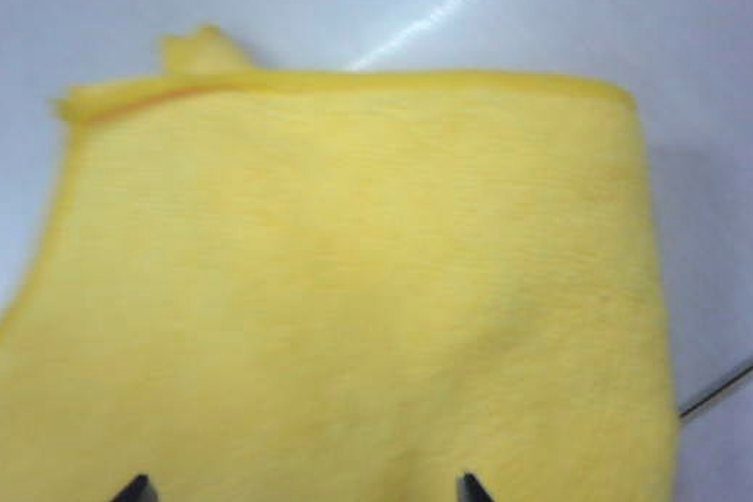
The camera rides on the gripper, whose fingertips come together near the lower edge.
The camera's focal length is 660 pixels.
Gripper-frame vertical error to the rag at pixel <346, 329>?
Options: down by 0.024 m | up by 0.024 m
down by 0.024 m
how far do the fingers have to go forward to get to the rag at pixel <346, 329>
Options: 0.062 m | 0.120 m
0.062 m
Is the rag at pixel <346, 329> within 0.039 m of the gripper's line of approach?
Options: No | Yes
Yes
